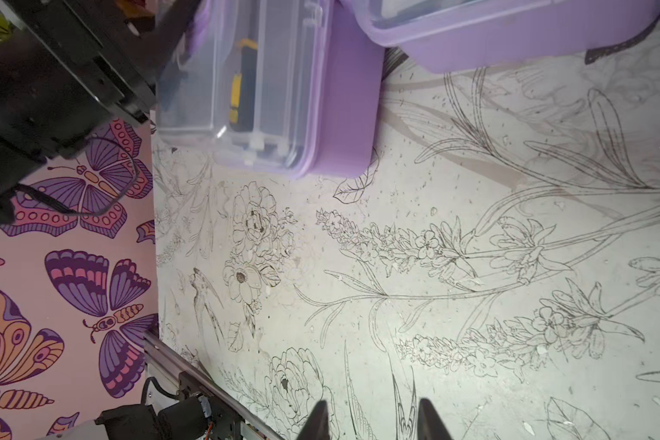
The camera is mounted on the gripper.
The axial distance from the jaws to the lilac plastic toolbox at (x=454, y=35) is 135 millimetres.
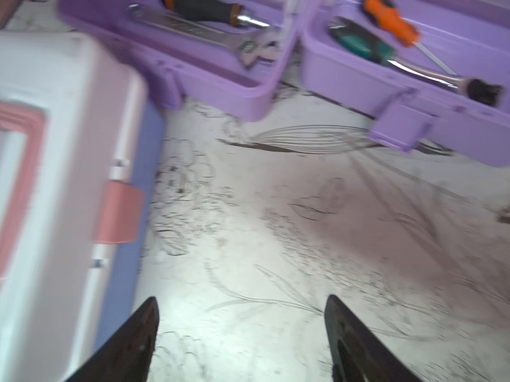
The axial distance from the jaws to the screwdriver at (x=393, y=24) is 259 millimetres.
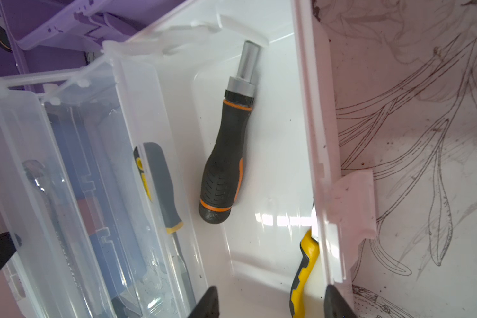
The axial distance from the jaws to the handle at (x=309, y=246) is 73 millimetres.
